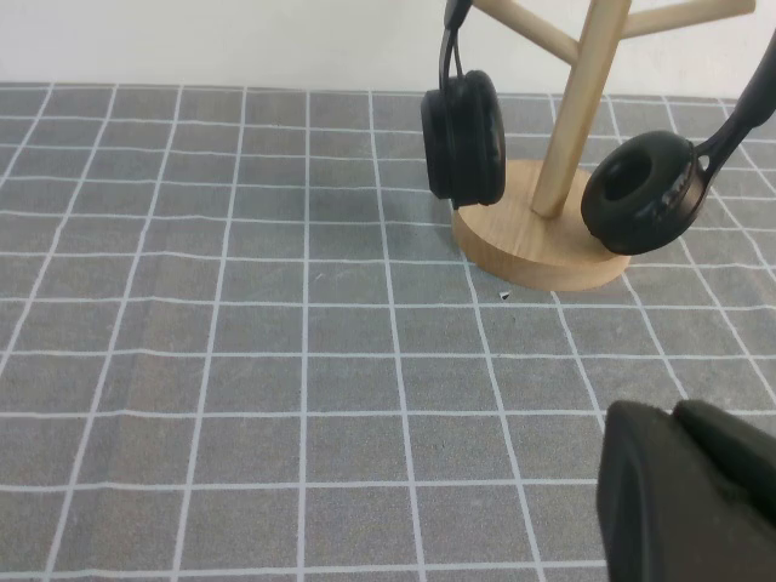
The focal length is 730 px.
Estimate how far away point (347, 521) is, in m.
0.31
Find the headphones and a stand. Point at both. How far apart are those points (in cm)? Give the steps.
Headphones: pixel (467, 136), depth ≈ 36.6 cm
Stand: pixel (521, 237), depth ≈ 43.9 cm
Offset across the image ≈ 6.0 cm
Depth offset = 43.9 - 36.6 = 7.3 cm
Straight-line distance = √(offset across the image² + depth offset²) = √(6.0² + 7.3²) = 9.4 cm
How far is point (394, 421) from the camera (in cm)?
35.0
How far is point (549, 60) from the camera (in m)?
0.60
